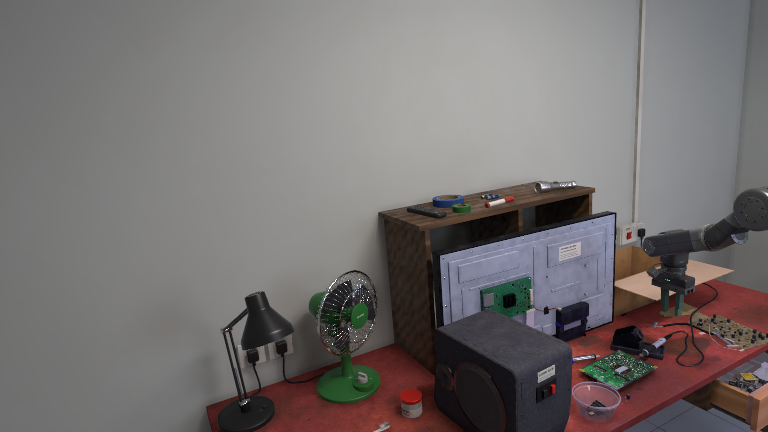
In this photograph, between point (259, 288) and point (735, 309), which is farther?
point (735, 309)

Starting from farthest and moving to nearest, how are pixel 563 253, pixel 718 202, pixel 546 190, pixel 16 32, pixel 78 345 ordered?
pixel 718 202
pixel 546 190
pixel 563 253
pixel 78 345
pixel 16 32

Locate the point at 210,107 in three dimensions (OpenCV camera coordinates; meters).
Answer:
(-0.505, -0.316, 1.375)

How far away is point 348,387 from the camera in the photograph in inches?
58.78

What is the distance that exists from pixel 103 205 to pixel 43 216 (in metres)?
0.138

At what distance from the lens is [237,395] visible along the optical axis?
5.105 feet

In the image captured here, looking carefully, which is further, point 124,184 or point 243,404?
point 243,404

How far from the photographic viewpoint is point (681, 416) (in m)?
2.367

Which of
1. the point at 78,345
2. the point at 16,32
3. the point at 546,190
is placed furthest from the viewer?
the point at 546,190

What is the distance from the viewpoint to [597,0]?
2.011 metres

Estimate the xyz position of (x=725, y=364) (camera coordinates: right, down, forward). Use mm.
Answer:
(1080, 469, 1493)

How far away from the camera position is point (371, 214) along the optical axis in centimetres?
167.7

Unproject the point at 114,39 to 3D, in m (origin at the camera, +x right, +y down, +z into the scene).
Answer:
(-0.708, -0.464, 1.241)

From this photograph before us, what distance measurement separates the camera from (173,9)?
1.292m

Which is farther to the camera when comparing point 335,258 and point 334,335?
point 335,258

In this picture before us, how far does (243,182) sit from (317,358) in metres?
0.674

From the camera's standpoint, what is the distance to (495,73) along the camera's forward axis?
182.6 centimetres

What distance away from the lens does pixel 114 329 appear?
135.3 cm

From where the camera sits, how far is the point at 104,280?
1321 millimetres

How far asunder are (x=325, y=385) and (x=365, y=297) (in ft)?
1.017

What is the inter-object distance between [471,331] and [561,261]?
1.759ft

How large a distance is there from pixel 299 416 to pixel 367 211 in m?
0.694

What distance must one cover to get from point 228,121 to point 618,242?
1899mm
